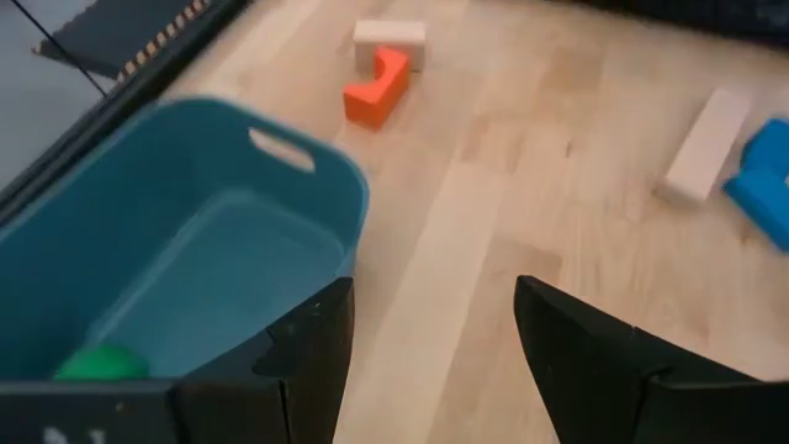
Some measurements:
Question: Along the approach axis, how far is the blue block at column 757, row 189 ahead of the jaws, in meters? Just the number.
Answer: 0.168

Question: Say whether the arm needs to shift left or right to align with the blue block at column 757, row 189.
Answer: right

